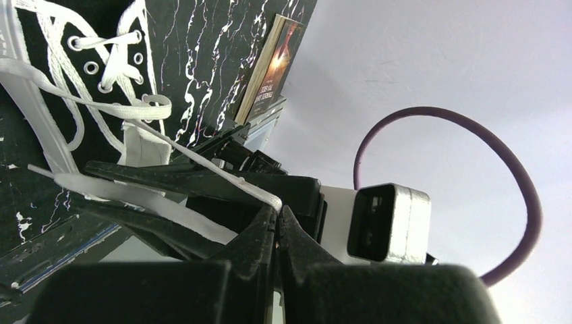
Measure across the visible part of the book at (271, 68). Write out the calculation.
True size ~ 20.9 cm
Opposite edges: (252, 118), (291, 19)
Apparent size = sqrt((291 - 252)**2 + (118 - 19)**2) = 106 px
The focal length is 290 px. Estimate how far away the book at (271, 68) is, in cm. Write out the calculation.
Depth = focal length * true size / apparent size = 290 * 20.9 / 106 = 57.2 cm
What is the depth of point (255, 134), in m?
0.740
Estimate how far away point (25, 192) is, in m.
0.251
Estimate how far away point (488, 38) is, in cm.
56.3
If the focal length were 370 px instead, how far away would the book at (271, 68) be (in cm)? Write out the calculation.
Depth = focal length * true size / apparent size = 370 * 20.9 / 106 = 73.0 cm
